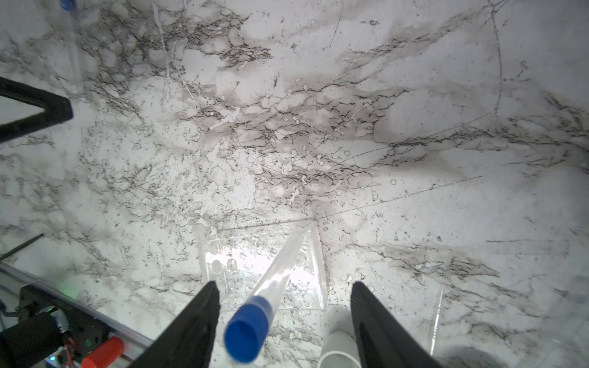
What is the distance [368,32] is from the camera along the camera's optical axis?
0.213 metres

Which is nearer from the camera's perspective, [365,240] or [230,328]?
[230,328]

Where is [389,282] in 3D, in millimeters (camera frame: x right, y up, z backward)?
(107, -103, -213)

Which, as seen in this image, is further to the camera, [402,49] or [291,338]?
[291,338]

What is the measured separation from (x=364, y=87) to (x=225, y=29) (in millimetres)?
183

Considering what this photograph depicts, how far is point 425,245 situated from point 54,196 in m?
0.548

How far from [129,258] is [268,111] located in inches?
11.33

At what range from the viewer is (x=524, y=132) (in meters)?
0.182

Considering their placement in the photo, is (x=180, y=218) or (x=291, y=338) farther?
(x=180, y=218)

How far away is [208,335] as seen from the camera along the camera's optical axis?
0.273ft

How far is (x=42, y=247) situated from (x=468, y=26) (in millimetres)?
663

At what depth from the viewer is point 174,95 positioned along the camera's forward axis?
0.278 m

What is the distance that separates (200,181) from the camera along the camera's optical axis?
0.270 m

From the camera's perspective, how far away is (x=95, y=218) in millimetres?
322

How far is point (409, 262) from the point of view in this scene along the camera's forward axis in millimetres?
208

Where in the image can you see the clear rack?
(223, 254)

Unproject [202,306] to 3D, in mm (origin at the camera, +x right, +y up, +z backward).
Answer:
(-31, -46, -77)

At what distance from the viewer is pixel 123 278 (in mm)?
310
